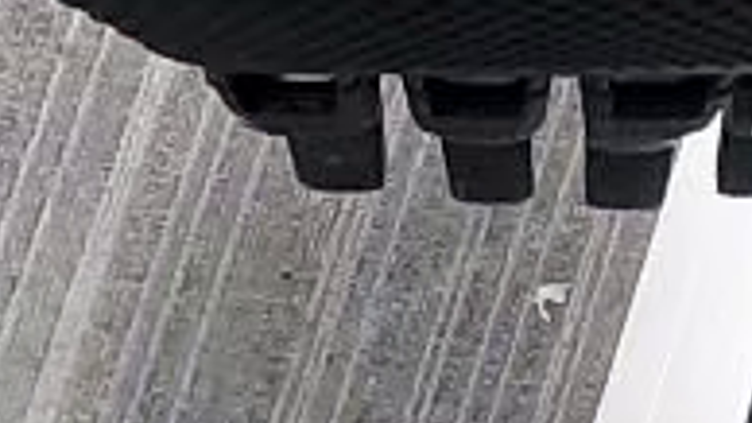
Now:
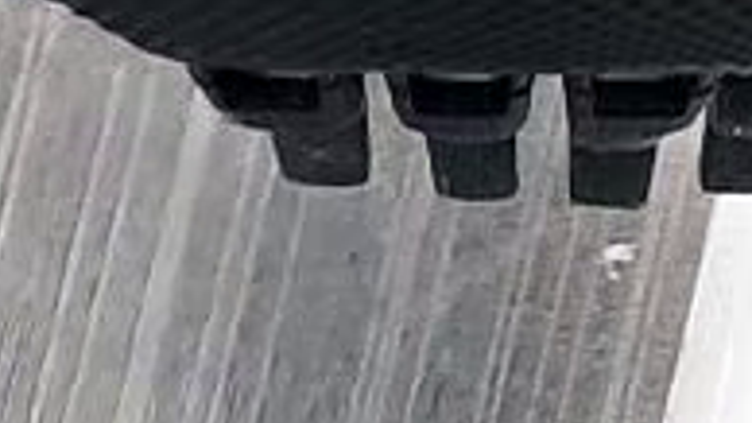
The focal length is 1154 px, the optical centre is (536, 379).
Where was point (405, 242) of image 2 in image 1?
[340, 264]
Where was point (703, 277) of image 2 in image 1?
[632, 322]
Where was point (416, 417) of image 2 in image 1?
out of view
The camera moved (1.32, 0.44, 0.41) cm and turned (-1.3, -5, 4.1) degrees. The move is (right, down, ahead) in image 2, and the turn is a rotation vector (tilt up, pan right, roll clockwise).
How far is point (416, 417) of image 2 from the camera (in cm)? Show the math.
Same point in image 1: out of view, so can't triangulate
Estimated depth ≈ 59.2 cm
